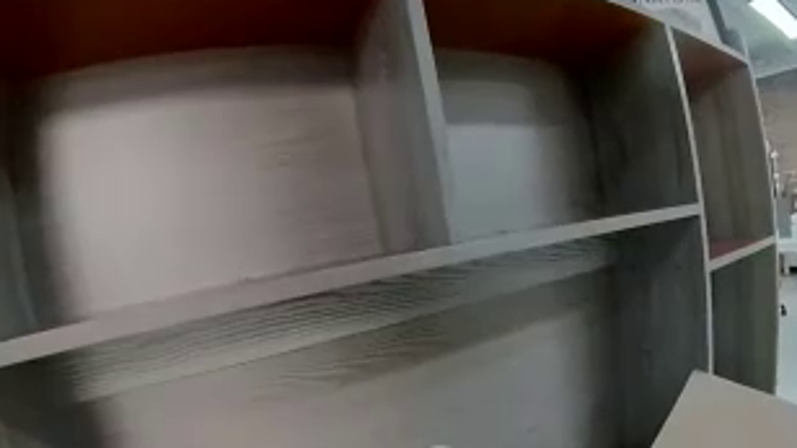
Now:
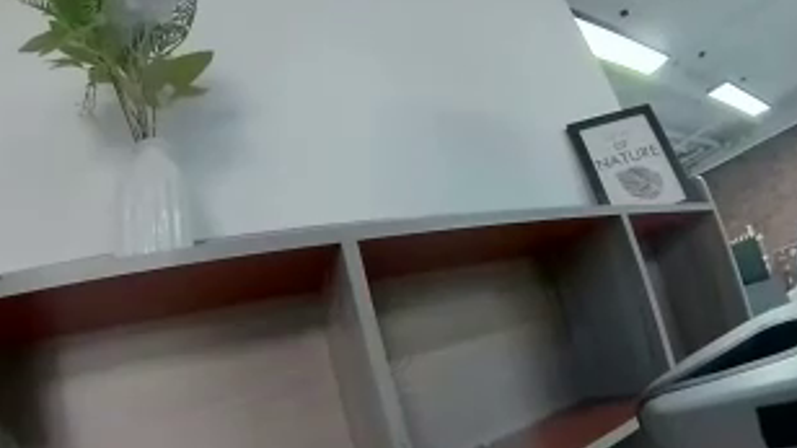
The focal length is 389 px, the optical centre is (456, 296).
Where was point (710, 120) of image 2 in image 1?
[746, 32]
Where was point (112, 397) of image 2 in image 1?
[121, 133]
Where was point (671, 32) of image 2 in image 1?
out of view
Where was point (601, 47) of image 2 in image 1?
out of view
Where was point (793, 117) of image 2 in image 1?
out of view
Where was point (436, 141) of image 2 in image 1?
out of view
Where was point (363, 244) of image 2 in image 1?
out of view
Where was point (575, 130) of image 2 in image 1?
out of view
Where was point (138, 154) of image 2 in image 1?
out of view
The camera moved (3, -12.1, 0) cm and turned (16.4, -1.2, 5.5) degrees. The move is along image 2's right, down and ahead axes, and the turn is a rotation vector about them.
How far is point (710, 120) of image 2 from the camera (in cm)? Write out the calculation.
Same point in image 1: (746, 32)
Lens distortion: too large to triangulate
Depth ~ 424.6 cm
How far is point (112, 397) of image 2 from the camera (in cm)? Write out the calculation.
Same point in image 1: (121, 133)
Lens distortion: too large to triangulate
Depth ~ 27.7 cm
